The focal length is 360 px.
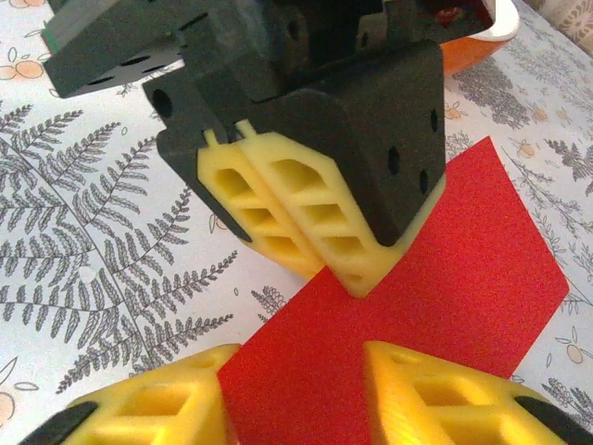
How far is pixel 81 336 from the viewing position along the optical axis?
12.7 centimetres

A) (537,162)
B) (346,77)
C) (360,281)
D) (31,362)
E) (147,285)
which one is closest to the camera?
(346,77)

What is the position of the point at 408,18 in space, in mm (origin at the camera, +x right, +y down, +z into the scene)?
(26, -48, 84)

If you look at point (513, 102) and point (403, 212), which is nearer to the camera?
point (403, 212)

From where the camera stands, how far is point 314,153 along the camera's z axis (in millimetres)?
64

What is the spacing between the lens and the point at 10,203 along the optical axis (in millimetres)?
143

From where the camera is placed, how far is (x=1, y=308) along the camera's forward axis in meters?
0.124

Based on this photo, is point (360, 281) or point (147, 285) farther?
point (147, 285)

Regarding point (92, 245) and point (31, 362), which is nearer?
point (31, 362)

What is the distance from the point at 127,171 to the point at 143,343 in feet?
0.257

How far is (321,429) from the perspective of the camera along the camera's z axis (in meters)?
0.090

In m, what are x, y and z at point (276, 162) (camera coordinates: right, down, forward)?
(-0.004, -0.012, 0.071)

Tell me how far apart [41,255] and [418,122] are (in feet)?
0.464

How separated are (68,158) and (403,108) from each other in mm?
152

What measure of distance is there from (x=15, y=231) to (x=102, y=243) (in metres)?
0.031

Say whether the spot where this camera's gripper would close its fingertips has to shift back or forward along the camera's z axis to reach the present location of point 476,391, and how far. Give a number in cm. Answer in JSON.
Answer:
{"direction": "back", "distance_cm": 2.7}

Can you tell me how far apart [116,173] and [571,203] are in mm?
285

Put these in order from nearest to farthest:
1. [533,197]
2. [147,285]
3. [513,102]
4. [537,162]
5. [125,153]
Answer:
[147,285], [125,153], [533,197], [537,162], [513,102]

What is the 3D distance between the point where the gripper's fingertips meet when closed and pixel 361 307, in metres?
0.025

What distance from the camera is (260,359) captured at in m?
0.083

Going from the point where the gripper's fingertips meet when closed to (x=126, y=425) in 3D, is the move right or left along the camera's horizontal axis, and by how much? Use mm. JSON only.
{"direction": "left", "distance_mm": 29}

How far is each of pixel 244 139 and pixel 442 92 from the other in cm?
5.3

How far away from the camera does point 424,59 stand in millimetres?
81

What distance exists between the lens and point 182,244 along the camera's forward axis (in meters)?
0.155

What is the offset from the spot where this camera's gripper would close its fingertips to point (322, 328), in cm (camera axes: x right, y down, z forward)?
(0.5, -0.8, 0.2)

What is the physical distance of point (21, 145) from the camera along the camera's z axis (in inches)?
6.19

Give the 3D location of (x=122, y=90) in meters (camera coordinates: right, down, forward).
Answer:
(-0.093, -0.069, 0.188)
